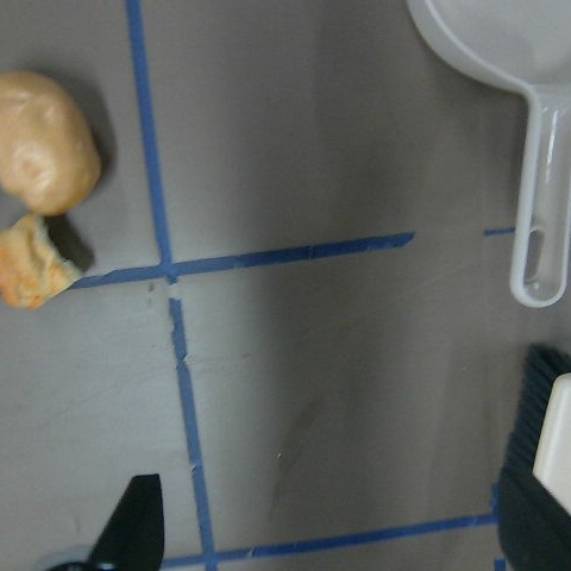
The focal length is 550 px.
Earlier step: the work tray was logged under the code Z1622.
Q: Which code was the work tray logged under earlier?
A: Z1622
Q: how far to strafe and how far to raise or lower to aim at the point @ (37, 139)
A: To face the point @ (37, 139) head-on, the hand should translate 0.167 m to the left and 0.128 m up.
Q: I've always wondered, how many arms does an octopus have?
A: An octopus has eight arms.
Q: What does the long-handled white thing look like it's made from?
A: White plastic
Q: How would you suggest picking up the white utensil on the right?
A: Grip it by its long, narrow handle, near the slot at the end.
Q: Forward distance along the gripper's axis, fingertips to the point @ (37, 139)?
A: The remaining forward travel before the fingers are even with the point @ (37, 139) is 0.196 m.
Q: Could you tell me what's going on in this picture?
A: A gray surface marked with blue lines holds a rounded tan item and a smaller irregular piece on the left, with a white long-handled utensil and part of a dark-bristled white object on the right.
